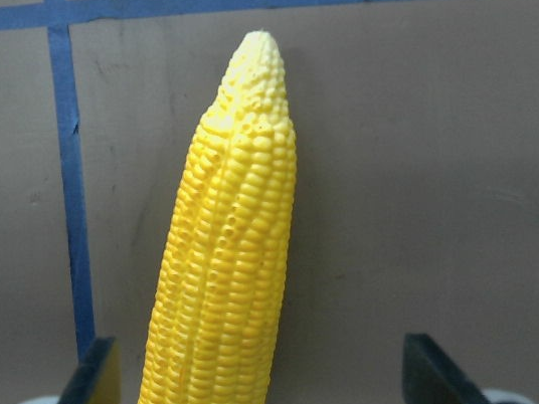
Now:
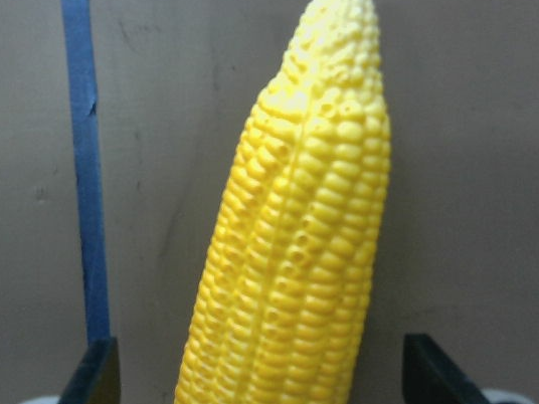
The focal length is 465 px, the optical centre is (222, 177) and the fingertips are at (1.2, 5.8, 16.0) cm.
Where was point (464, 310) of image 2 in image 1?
[366, 275]
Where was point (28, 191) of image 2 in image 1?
[24, 195]
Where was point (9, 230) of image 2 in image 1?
[8, 228]
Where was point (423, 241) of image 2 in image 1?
[331, 223]
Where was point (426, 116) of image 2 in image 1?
[328, 129]
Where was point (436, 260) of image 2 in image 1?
[341, 237]
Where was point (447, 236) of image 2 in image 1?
[348, 218]
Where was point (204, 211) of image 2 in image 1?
[165, 205]
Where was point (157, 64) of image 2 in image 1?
[126, 93]
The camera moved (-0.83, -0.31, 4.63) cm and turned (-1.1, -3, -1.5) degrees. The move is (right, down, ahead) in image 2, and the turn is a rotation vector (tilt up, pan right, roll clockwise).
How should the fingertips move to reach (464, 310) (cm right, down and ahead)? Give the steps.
Match in image 1: (366, 275)
Lens distortion: small
Corrected for the turn = (366, 275) rotated by (1.1, 3, 1.5) degrees = (390, 271)
Shift in x = 390 - 464 = -74 px
Pixels from centre = 390 - 222 = 168 px
Depth = (focal length * move right - pixels from centre * move ahead) / shift = (465 * (-0.83) - 168 * 4.63) / (-74) = (-385.95 - 777.84) / (-74) = -1163.79 / (-74) = 15.7 cm
Right of the camera = (x - centre x) * depth / focal length = (464 - 222) * 15.7 / 465 = 8.2 cm
Down from the camera = (y - centre y) * depth / focal length = (310 - 177) * 15.7 / 465 = 4.5 cm
From the fingertips = (right, down, depth) - fingertips = (8.2, 4.5, 15.7) - (1.2, 5.8, 16.0) = (7.0, -1.3, -0.3) cm
Between the fingers? no
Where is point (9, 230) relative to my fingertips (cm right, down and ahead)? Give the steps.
Match in image 1: (8, 228)
Lens distortion: small
Corrected for the turn = (8, 228) rotated by (1.1, 3, 1.5) degrees = (36, 213)
Shift in x = 36 - 9 = 27 px
Pixels from centre = 36 - 222 = -186 px
Depth = (focal length * move right - pixels from centre * move ahead) / shift = (465 * (-0.83) - (-186) * 4.63) / 27 = (-385.95 - (-861.18)) / 27 = 475.23 / 27 = 17.6 cm
Right of the camera = (x - centre x) * depth / focal length = (9 - 222) * 17.6 / 465 = -8.1 cm
Down from the camera = (y - centre y) * depth / focal length = (230 - 177) * 17.6 / 465 = 2.0 cm
From the fingertips = (right, down, depth) - fingertips = (-8.1, 2.0, 17.6) - (1.2, 5.8, 16.0) = (-9.3, -3.8, 1.6) cm
Between the fingers? no
